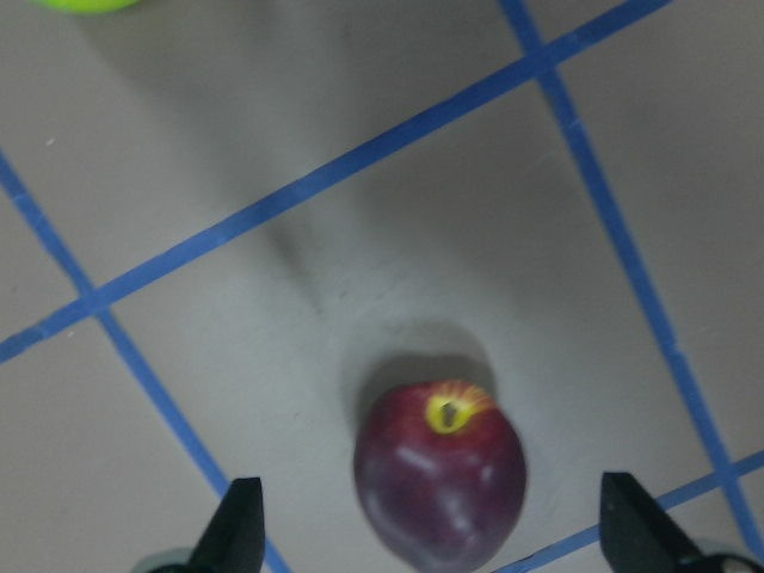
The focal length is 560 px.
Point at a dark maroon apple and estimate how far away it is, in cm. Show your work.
Pixel: (438, 464)
Endpoints: (355, 476), (525, 476)
Size in the image = 525 - 355 = 170 px
Actual size ~ 7.7 cm
Distance from the camera = focal length * actual size / size in the image = 560 * 7.7 / 170 = 25.4 cm
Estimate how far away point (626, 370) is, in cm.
28.5
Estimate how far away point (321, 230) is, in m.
0.27
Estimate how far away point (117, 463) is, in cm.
29.2
